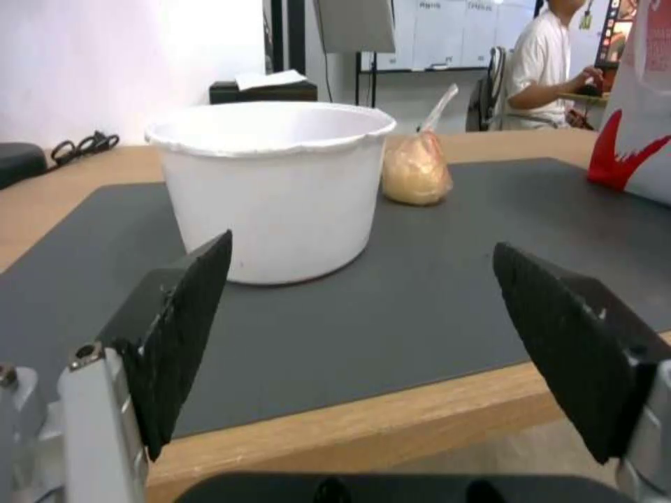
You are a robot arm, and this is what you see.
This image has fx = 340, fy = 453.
sensor-to-point at <166, 242> distance: 14.1 in.
farther one between the point at <565, 94> and the point at <398, 112>: The point at <398, 112>.
viewer distance to the point at <473, 247>: 14.2 in.
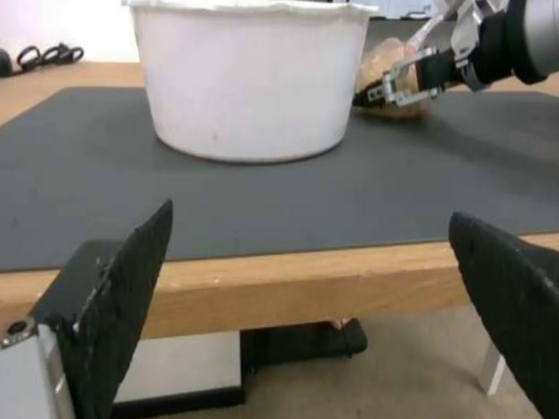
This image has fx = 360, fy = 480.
sensor-to-point at <352, 370> distance: 47.7 in.
farther one between the point at <293, 148> and the point at <58, 402>: The point at <293, 148>.
viewer distance to the point at <192, 121>: 11.5 in.
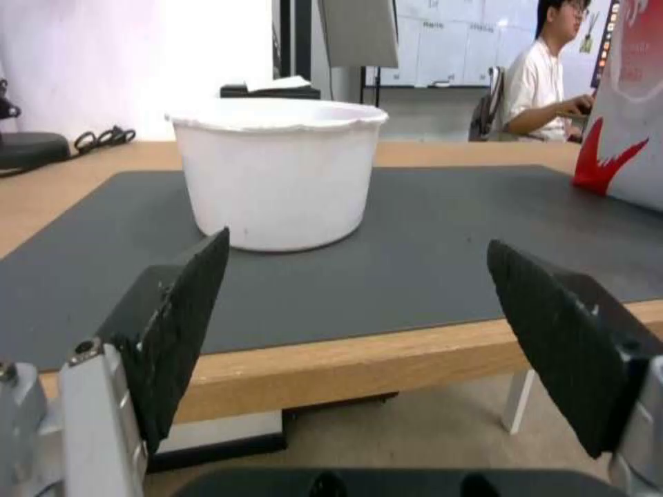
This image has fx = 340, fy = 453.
sensor-to-point at <351, 36> distance: 73.4 in.
farther one between the point at <170, 63> and the point at <512, 197>: The point at <170, 63>.
viewer distance to the point at <417, 108>: 123.4 in.
